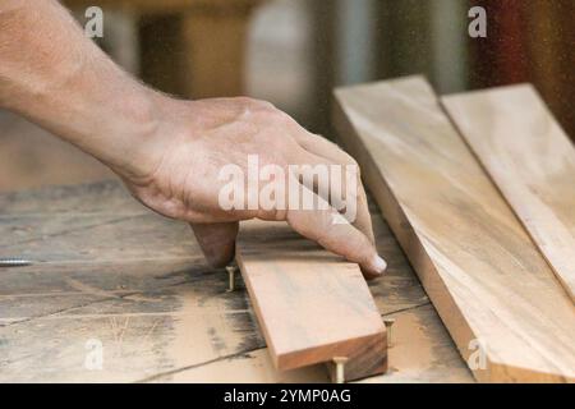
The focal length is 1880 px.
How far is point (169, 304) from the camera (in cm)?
136.1
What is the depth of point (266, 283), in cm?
131.6
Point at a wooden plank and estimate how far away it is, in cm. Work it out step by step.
Pixel: (309, 302)
Edges: (243, 226), (377, 372)
Apparent size = √((377 - 243)² + (372 - 226)²) = 198 px
True size ≈ 13.5 cm
Depth = focal length · true size / apparent size = 1880 · 13.5 / 198 = 128.2 cm
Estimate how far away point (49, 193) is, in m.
1.61
